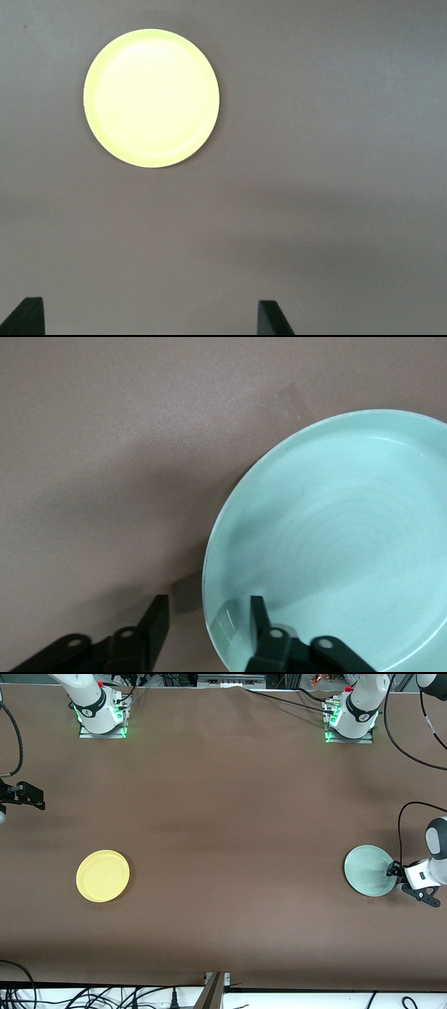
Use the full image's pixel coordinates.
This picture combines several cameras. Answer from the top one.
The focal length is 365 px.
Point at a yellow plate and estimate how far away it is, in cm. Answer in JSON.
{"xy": [152, 98], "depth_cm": 51.0}
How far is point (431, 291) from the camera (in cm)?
55.8
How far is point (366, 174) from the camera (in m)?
0.524
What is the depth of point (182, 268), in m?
0.562
